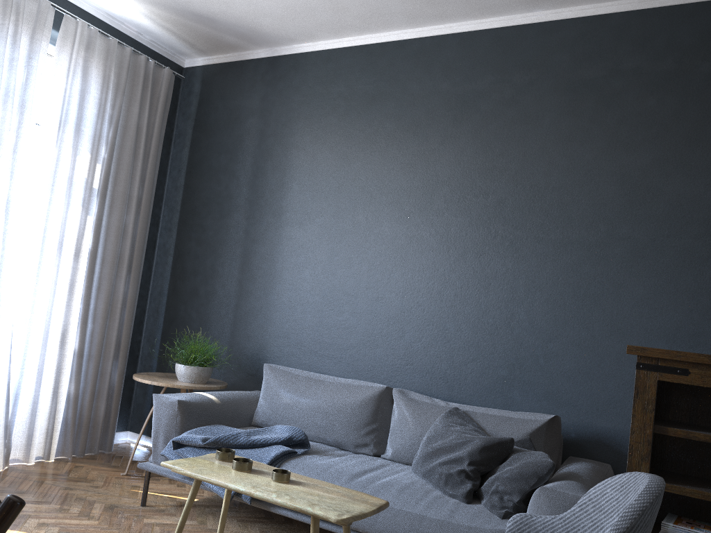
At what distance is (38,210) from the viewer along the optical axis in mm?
3731

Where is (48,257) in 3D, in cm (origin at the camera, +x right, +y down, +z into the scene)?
(-188, -12, 378)

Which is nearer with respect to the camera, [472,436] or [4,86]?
[472,436]

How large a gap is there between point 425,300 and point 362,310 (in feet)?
1.41

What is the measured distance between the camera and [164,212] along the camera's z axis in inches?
189

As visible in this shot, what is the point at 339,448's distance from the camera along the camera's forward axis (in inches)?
134

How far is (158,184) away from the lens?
187 inches

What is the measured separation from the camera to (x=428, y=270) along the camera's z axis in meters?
3.65

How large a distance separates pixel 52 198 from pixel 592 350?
3.24 meters

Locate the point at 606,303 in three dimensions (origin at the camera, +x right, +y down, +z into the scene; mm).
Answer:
(1285, 140, 3151)

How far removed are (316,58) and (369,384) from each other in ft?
7.53

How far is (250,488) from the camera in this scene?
1.98 meters

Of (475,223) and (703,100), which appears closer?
(703,100)

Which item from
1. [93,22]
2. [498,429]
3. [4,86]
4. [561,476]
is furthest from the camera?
[93,22]

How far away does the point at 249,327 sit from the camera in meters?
4.24

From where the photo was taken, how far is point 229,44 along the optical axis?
4.47 meters

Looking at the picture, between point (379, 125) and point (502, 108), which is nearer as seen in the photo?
point (502, 108)

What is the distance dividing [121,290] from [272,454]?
6.26 ft

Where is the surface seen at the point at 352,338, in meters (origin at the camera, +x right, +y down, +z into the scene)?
(-0.02, 0.39, 3.84)

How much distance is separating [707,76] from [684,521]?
2.11 metres

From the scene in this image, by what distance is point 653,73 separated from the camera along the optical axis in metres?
3.18

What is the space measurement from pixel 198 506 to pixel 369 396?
1.13 m

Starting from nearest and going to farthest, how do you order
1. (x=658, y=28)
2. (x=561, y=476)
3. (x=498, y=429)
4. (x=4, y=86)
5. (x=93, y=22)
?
1. (x=561, y=476)
2. (x=498, y=429)
3. (x=658, y=28)
4. (x=4, y=86)
5. (x=93, y=22)
